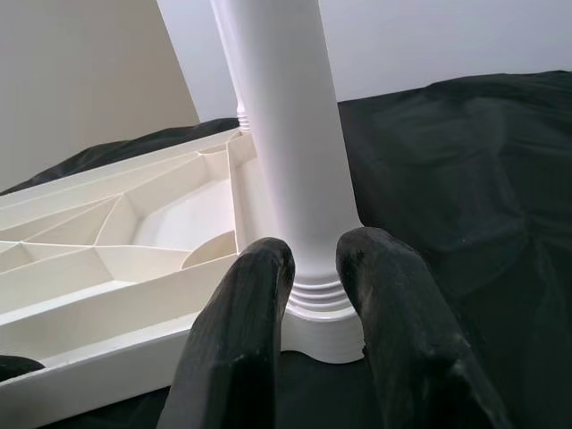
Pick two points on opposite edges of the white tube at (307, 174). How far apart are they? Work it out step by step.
Real span ~ 3.3 cm
Edge pixels: (265, 183), (348, 166)
Apparent span = sqrt((348 - 265)**2 + (183 - 166)**2) = 85 px
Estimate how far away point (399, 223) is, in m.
0.25
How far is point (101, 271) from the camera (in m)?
0.24
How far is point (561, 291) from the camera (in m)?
0.17
